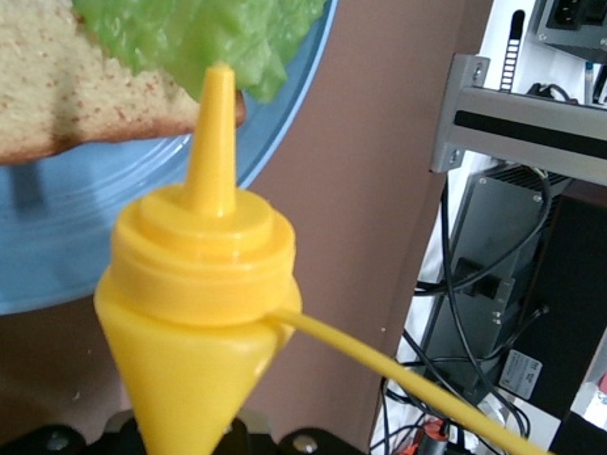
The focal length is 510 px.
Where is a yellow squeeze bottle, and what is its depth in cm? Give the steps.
Pixel: (201, 262)
Endpoints: (112, 246), (287, 341)
Apparent size = √((287 − 112)² + (341 − 246)²) = 199 px
Real size ≈ 3.8 cm
Distance = focal length × real size ÷ apparent size = 510 × 3.8 ÷ 199 = 9.7 cm
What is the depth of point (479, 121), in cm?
32.2
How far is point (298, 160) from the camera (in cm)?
23.8
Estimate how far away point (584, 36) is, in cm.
40.0
